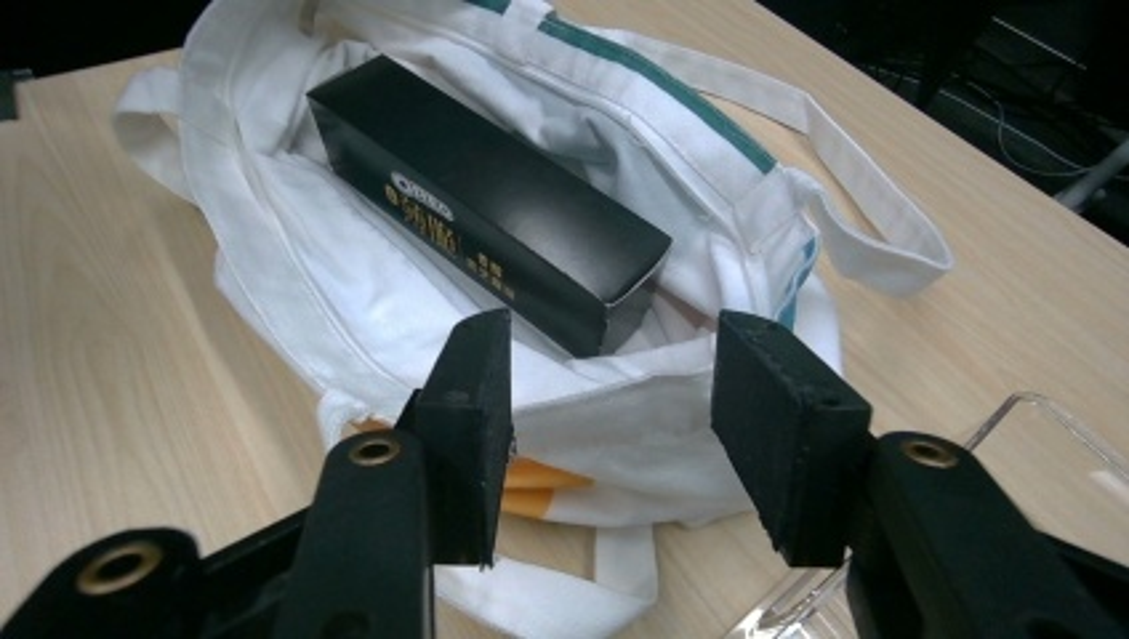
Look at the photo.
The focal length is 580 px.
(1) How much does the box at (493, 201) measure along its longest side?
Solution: 19.0 cm.
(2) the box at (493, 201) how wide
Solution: 6.8 cm.
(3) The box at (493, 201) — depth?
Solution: 24.9 cm.
